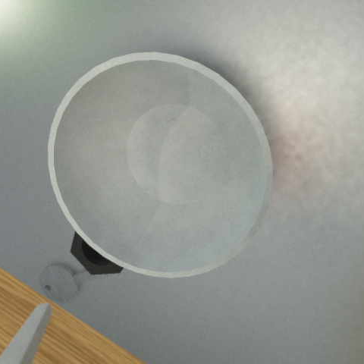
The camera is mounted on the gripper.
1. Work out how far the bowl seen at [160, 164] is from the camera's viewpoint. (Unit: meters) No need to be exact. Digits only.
0.20
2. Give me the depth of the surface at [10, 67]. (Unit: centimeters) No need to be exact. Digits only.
21
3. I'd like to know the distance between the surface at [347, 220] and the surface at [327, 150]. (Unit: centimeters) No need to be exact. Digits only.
4
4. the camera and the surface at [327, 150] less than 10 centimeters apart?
nope
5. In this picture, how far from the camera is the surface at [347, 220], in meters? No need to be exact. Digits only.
0.19
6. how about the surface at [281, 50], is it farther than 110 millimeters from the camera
yep
